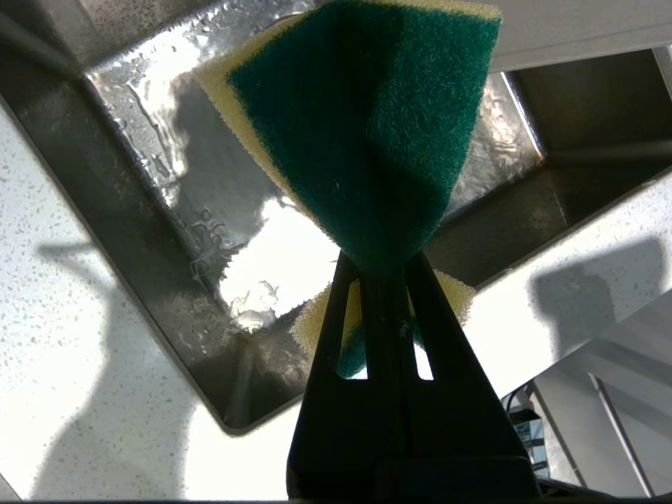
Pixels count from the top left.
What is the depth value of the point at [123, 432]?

0.362 m.

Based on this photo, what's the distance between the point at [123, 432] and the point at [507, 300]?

I'd say 0.341 m.

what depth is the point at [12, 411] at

That's 0.347 m.

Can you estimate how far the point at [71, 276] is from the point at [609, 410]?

Approximately 0.952 m.

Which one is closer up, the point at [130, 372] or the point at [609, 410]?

The point at [130, 372] is the nearer one.

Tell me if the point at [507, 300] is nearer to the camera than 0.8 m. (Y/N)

Y

